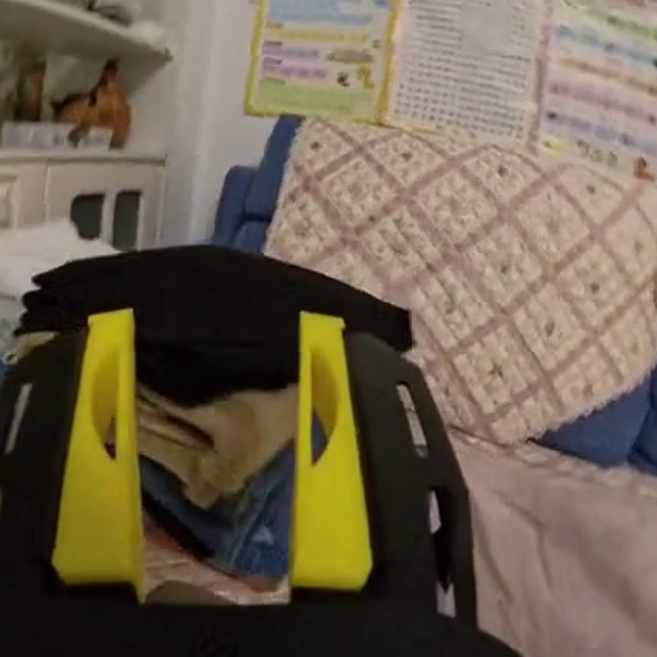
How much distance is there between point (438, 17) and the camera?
4.221ft

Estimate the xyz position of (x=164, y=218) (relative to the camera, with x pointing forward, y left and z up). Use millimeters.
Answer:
(1492, 597, 413)

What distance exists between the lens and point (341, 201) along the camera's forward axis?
43.40 inches

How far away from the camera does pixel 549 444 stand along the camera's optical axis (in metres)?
1.051

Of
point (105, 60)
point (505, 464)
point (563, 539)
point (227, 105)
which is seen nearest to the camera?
point (563, 539)

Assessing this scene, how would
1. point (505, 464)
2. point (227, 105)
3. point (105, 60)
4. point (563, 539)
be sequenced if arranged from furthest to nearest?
point (227, 105) > point (105, 60) > point (505, 464) > point (563, 539)

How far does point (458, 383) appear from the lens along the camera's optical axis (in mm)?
1019

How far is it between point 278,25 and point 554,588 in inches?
70.87

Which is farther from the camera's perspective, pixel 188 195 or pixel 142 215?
pixel 188 195

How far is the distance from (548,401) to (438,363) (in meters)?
0.287

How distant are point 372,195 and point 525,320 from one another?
0.484 meters

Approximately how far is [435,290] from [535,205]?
0.343 meters

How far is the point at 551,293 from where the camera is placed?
3.311ft

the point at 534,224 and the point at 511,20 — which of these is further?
the point at 511,20

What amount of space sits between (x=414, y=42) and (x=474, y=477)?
4.448 feet

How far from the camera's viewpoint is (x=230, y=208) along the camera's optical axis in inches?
50.51

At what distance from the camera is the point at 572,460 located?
3.413 feet

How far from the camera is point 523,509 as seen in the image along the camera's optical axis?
0.822 meters

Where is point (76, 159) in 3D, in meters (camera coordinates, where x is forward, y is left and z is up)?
(0.949, 0.642, 0.451)

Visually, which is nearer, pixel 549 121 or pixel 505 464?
pixel 505 464

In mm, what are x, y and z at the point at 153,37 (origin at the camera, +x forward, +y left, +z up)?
(1113, 508, 935)

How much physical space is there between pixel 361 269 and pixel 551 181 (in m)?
0.553

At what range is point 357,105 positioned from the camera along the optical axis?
56.09 inches
